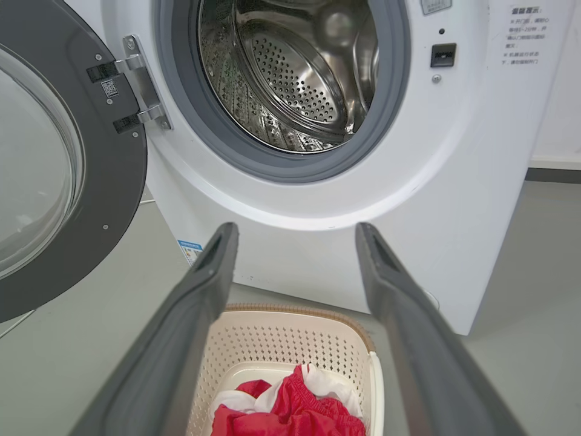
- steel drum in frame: True
